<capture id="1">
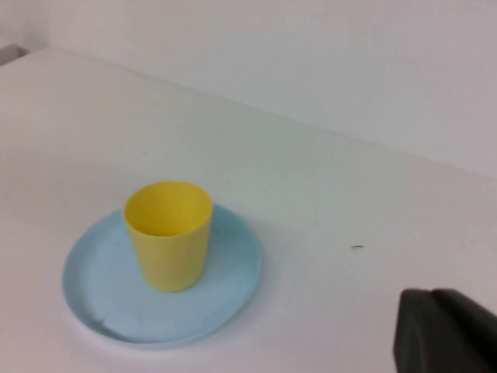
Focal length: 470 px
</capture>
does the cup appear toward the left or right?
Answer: left
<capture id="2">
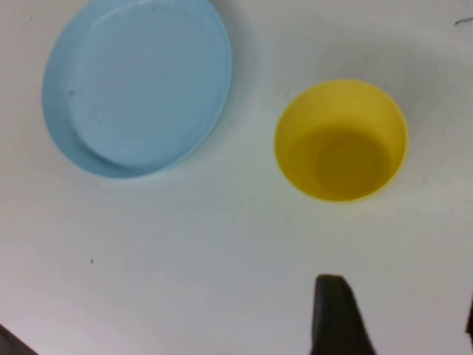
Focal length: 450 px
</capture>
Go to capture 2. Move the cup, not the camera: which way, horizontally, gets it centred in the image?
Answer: left
